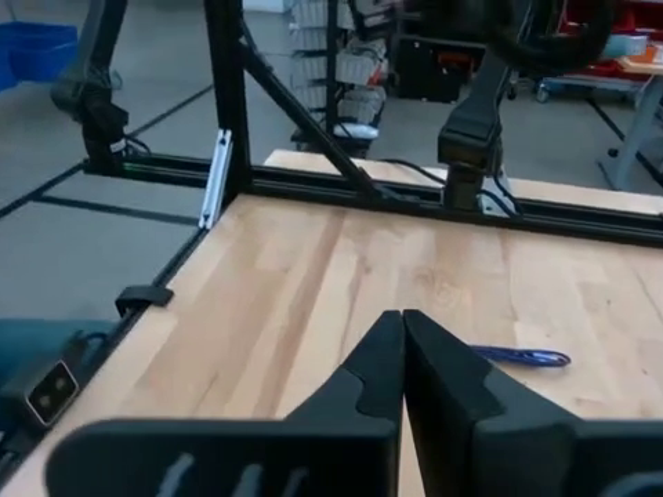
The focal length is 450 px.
**Question:** Which would the camera see as farther away: the spot at pixel (3, 235) or the spot at pixel (75, 424)?
**Answer:** the spot at pixel (3, 235)

**Question:** Compute the norm of the vector from the spot at pixel (604, 155) to the spot at pixel (11, 229).
**Answer:** 3.57 m

**Question:** What's the camera-distance offset of the spot at pixel (11, 229) beyond the spot at pixel (558, 275)?
**Answer:** 1.54 m

